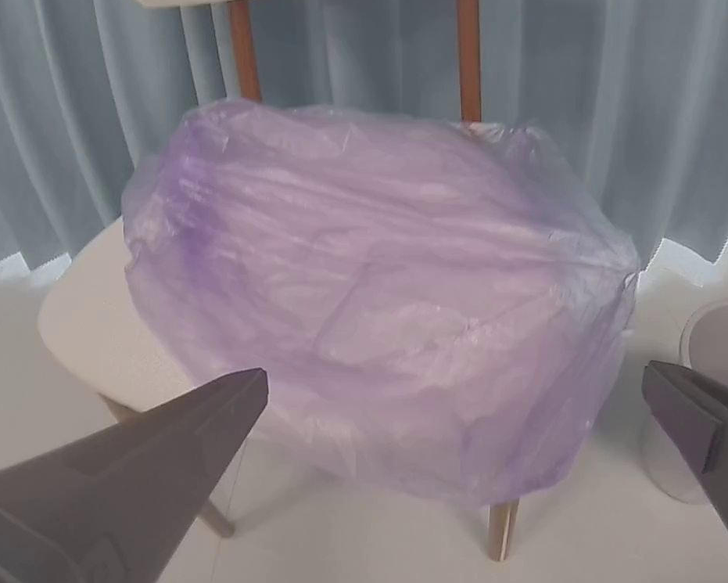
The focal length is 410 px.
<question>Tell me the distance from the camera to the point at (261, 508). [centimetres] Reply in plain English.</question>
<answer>It's roughly 60.8 cm from the lens.</answer>
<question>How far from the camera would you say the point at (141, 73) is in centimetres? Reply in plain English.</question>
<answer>Maybe 61.5 cm.</answer>
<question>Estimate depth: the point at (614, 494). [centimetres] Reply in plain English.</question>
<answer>Estimated at 51.4 cm.</answer>
